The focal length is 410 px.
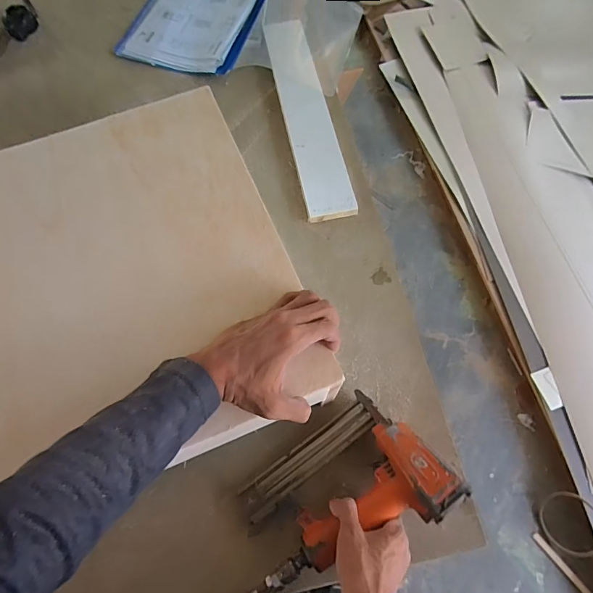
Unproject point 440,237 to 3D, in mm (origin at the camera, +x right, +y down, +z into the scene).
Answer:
(538, -221, 1517)

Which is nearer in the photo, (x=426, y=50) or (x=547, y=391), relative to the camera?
(x=547, y=391)

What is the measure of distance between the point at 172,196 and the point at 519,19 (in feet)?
6.340

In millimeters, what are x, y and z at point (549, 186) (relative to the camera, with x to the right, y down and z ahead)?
(939, -408, 1509)

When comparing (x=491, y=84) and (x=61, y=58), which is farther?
(x=491, y=84)

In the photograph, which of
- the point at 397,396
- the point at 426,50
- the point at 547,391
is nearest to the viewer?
the point at 397,396

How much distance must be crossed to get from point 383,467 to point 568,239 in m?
1.367

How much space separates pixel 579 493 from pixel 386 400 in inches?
38.89

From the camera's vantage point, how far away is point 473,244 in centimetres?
146.5

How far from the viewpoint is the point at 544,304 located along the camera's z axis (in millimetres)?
1373

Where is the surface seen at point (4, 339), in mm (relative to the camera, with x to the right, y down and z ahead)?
(-304, 45, 423)

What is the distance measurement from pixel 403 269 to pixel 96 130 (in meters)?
1.165

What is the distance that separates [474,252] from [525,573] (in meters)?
0.988

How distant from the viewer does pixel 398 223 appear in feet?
5.119

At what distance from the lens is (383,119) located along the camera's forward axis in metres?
1.716

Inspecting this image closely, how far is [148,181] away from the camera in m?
0.500

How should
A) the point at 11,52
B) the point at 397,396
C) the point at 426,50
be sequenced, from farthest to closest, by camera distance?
the point at 426,50, the point at 11,52, the point at 397,396

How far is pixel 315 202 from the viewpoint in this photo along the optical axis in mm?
663

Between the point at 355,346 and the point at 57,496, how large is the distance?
1.342ft

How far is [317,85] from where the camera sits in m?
0.746

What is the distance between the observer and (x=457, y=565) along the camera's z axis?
1.162m

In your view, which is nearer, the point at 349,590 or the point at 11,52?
the point at 349,590

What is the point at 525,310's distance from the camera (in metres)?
1.352
